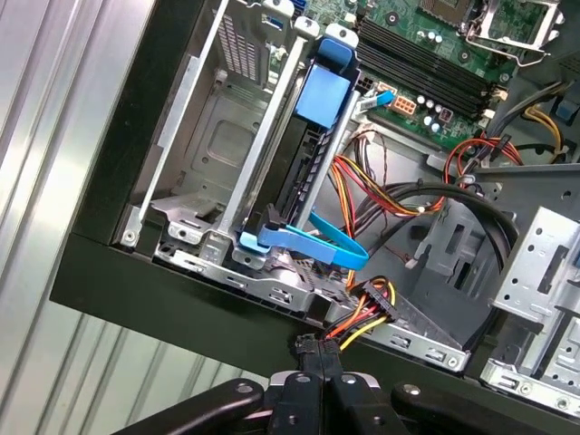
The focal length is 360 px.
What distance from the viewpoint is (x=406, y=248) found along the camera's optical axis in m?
0.364

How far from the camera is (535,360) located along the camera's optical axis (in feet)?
0.692

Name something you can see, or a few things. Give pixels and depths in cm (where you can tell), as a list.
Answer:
- case (182, 300): 17.6 cm
- disk (304, 146): 19.3 cm
- cable plug (308, 344)

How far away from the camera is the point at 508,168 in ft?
0.917

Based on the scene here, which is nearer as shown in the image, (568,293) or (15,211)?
(568,293)

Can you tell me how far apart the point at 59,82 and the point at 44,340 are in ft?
0.804

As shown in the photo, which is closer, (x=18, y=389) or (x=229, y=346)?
(x=229, y=346)

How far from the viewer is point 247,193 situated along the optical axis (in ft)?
0.648

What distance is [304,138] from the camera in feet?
0.627

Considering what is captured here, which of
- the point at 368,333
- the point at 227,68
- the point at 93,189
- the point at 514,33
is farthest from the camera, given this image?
the point at 514,33

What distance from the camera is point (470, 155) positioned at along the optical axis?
34.3cm

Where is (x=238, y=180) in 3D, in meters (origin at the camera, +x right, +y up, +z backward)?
(-0.027, 0.022, -0.191)

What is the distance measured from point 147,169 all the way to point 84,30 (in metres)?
0.238

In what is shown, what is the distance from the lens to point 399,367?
7.48 inches

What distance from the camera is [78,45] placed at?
32.1cm

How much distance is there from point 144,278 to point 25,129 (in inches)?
10.03

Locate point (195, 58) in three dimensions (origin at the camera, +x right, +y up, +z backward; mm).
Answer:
(-45, 77, -168)

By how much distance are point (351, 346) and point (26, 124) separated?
1.123ft
